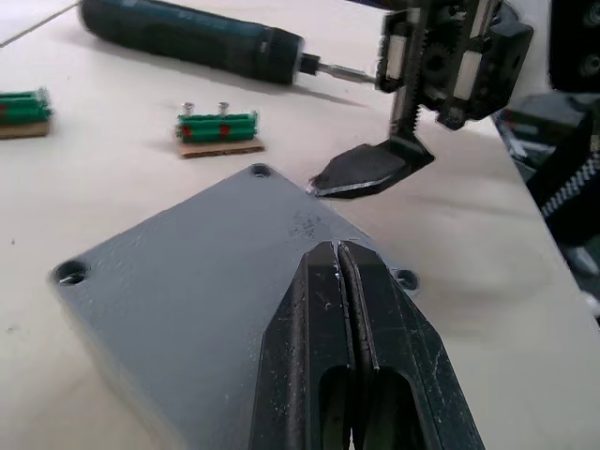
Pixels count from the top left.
Guess how far the surface at (269, 236) is from the lens. Use meters.
0.118
Does the surface at (220, 134) lie farther from the camera than the surface at (46, 403)? Return a boolean.
true
Tell me the distance from the viewpoint to the surface at (173, 239). Use meters.
0.111
Tell me how far it is between the surface at (35, 406) and the surface at (46, 403). Use meters.
0.003
In this picture, how far from the camera is the surface at (35, 406)? Use meters.
0.110
So how far away from us is the surface at (122, 259) in this picture? Use meters.
0.103
